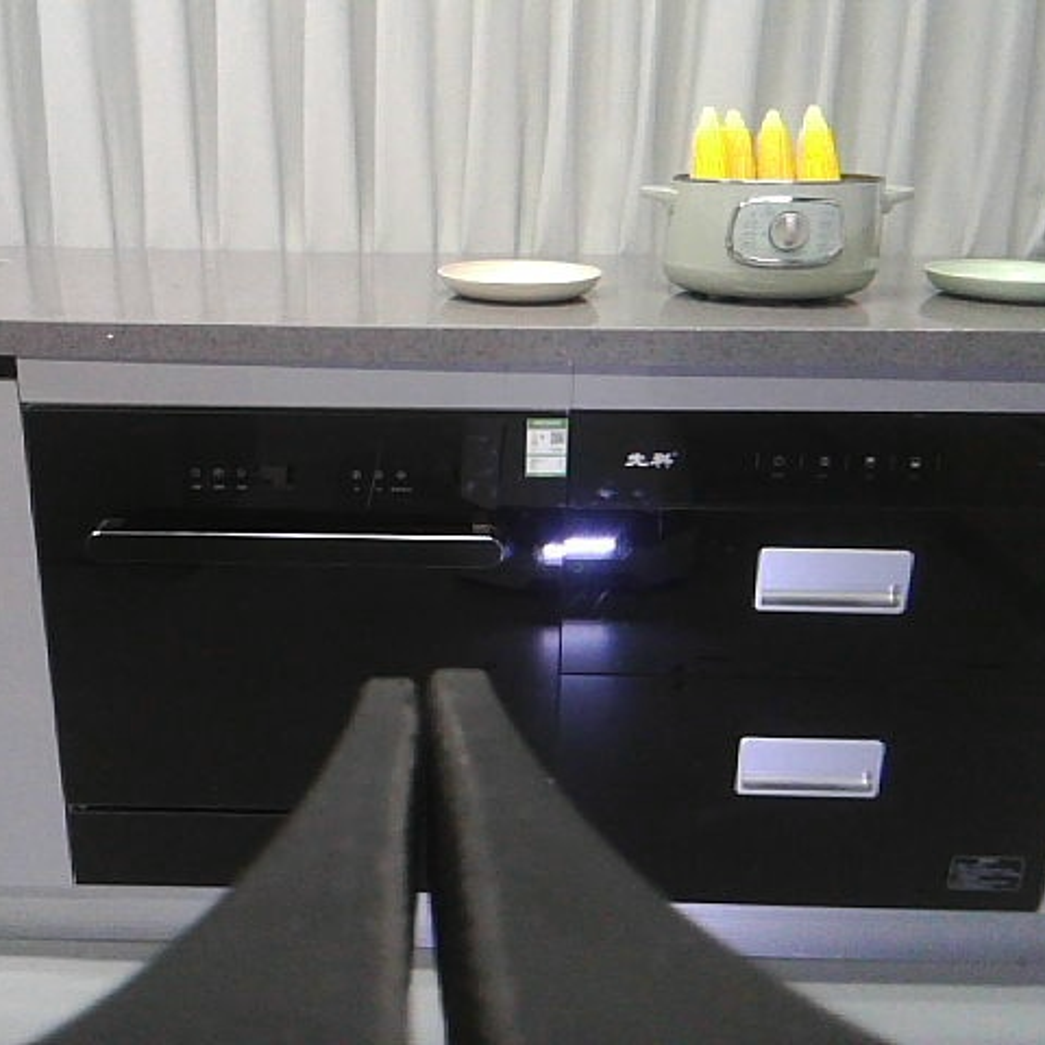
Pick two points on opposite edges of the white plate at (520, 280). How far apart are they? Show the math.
Real size ≈ 17.6 cm
Edge pixels: (443, 280), (597, 280)
Size in pixels = 597 - 443 = 154 px
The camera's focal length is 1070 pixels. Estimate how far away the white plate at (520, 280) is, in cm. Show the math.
Depth = focal length × real size / size in pixels = 1070 × 17.6 / 154 = 122.3 cm
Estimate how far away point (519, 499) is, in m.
1.161
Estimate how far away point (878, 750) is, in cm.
124.3
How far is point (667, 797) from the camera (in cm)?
127.6
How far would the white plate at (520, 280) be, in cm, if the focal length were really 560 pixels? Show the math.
Depth = focal length × real size / size in pixels = 560 × 17.6 / 154 = 64.0 cm
